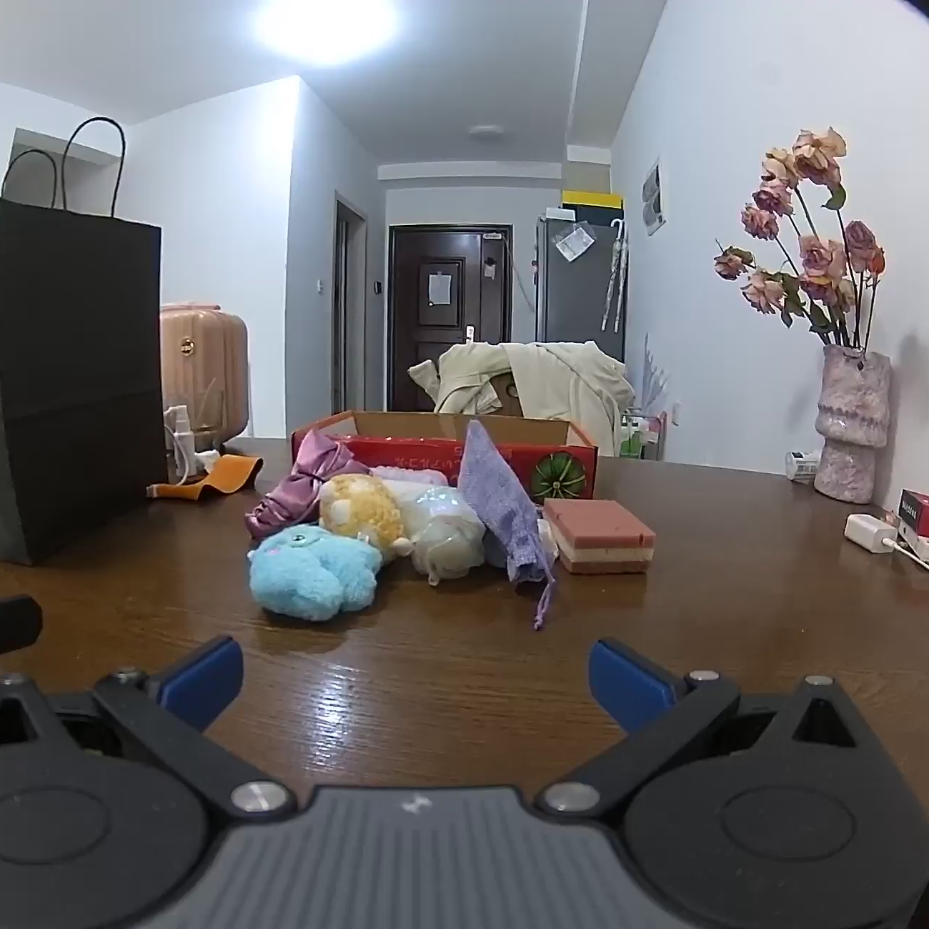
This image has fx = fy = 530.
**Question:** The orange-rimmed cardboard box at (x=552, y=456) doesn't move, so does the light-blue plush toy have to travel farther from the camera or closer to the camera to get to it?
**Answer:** farther

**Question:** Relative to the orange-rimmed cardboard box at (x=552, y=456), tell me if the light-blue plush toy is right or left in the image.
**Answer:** left

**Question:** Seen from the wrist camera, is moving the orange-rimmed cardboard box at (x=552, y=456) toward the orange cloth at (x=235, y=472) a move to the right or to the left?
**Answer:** left

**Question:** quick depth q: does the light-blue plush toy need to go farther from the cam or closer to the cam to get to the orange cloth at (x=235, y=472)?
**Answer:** farther

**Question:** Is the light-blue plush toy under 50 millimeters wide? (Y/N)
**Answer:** N

